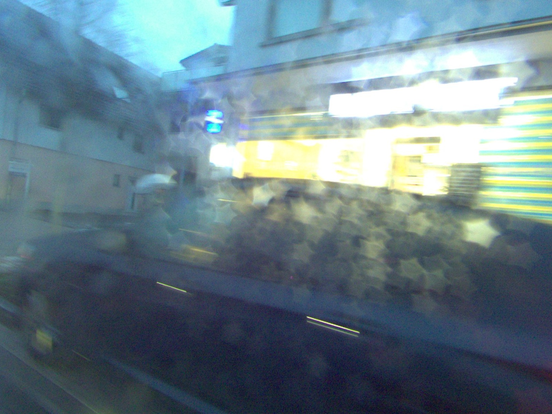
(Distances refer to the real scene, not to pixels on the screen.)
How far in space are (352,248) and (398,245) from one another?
21cm

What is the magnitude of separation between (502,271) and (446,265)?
202 mm

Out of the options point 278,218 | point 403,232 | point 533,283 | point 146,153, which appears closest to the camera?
point 533,283

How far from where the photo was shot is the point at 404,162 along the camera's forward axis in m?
10.2

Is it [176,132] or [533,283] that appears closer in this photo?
[533,283]

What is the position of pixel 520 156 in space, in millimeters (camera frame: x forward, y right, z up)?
(4876, 3409, 679)

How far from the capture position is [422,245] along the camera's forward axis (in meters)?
1.61

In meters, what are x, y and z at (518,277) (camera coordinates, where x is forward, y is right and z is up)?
(1.36, 0.95, -0.27)

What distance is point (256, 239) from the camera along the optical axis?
6.16 feet

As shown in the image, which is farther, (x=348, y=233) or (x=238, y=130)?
(x=238, y=130)

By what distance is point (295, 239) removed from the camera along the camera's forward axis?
181cm

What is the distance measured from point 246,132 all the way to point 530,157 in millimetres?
5033

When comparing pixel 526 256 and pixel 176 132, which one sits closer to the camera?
pixel 526 256

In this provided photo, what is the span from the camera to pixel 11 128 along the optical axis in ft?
46.8

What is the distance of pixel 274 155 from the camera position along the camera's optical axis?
324 inches

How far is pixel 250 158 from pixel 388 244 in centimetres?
628

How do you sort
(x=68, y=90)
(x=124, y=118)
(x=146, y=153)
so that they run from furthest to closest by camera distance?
(x=146, y=153)
(x=124, y=118)
(x=68, y=90)

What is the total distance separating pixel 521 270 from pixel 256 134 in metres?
6.39

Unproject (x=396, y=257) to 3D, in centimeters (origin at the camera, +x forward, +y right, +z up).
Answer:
(157, 55, -22)

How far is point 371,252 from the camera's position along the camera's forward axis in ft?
5.45

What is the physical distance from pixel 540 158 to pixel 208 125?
5.62 meters

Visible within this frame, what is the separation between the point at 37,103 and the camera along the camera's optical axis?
1504 cm

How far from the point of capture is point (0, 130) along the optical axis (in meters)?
14.1
